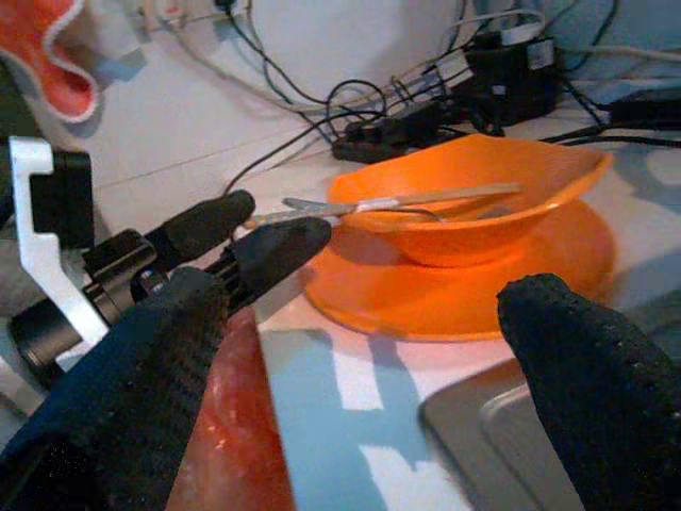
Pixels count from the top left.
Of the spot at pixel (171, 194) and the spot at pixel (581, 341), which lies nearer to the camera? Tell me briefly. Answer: That would be the spot at pixel (581, 341).
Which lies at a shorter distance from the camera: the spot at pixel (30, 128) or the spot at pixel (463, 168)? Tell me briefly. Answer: The spot at pixel (463, 168) is closer to the camera.
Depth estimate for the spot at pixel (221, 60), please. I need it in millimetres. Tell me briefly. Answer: About 687 millimetres from the camera.
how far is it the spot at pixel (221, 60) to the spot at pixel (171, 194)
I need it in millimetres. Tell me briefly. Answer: Roughly 243 millimetres.
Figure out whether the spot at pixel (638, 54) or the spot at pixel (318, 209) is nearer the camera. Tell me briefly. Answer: The spot at pixel (318, 209), by the look of it.
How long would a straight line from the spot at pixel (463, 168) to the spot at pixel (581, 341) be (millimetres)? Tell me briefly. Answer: 327 millimetres
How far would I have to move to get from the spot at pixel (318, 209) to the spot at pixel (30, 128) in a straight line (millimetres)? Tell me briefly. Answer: 629 millimetres or so.
